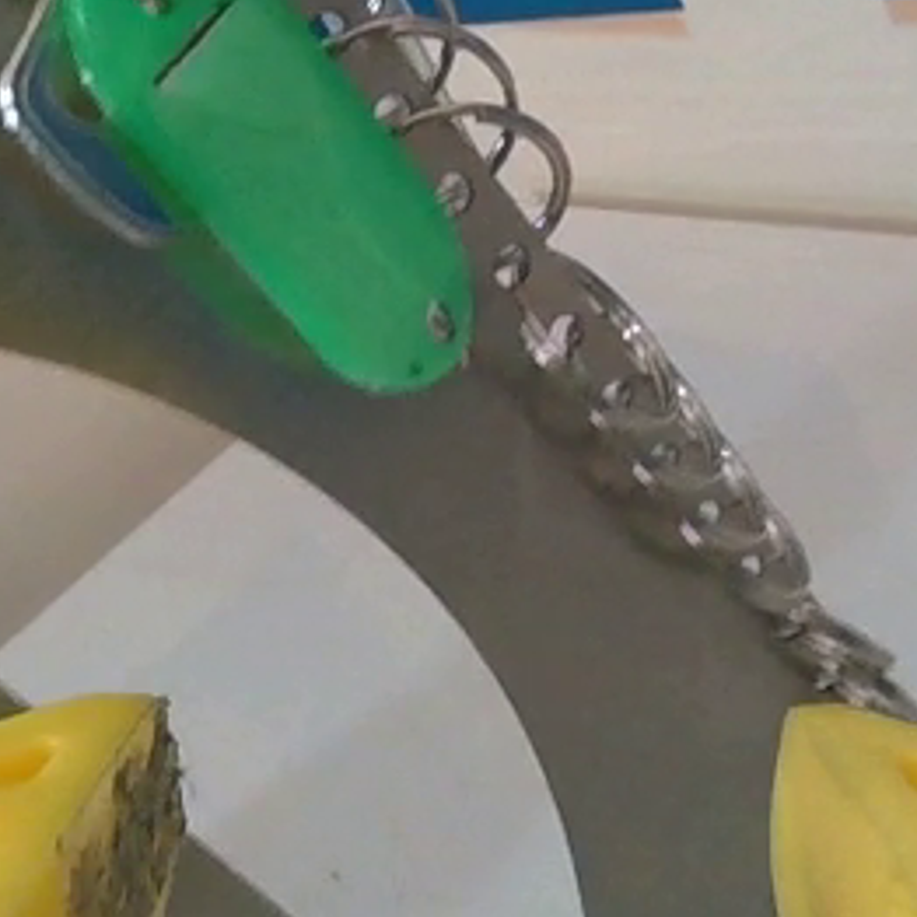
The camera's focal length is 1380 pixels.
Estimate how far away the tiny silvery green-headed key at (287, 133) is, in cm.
11.7
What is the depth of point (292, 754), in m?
0.60
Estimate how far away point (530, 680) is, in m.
0.14
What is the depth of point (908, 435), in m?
0.59
